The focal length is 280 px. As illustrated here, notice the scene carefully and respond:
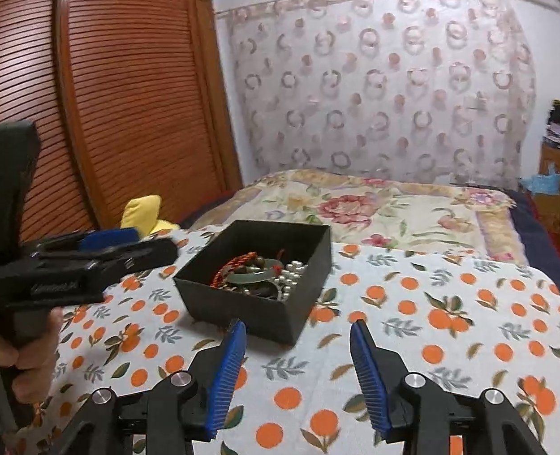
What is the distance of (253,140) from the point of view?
2317 millimetres

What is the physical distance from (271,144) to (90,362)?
86.78 inches

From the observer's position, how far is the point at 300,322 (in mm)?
239

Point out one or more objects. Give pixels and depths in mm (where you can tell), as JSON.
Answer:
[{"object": "slatted wooden door", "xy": [75, 91]}, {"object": "box", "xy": [255, 311], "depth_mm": 226}]

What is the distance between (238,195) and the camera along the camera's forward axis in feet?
4.327

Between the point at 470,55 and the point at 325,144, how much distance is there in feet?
4.416

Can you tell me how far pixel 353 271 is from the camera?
1.034ft

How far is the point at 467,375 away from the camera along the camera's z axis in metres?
0.163

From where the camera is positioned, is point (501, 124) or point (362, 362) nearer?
point (362, 362)

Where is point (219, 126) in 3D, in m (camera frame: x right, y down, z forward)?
(-0.315, -0.522, 1.339)

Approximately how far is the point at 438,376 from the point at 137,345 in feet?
0.990

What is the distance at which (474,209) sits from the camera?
96.0 cm

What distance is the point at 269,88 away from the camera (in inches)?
80.13

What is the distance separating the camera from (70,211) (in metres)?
0.726

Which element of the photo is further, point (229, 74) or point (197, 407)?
point (229, 74)

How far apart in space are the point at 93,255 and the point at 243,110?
2343mm

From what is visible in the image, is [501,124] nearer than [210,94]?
No

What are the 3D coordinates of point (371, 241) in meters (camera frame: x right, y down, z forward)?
(0.300, 0.041, 0.873)
